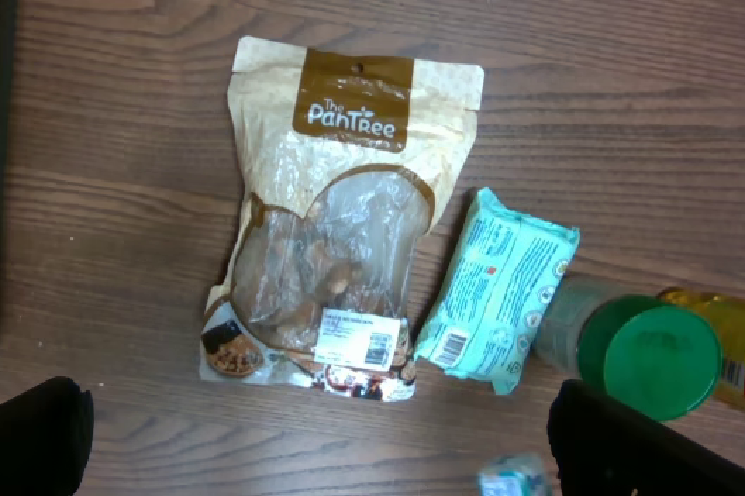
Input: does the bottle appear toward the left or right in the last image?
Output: Right
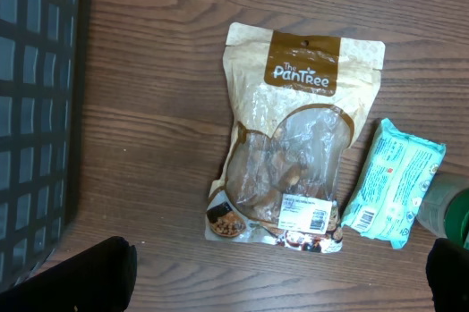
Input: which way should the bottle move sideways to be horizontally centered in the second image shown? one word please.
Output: Left
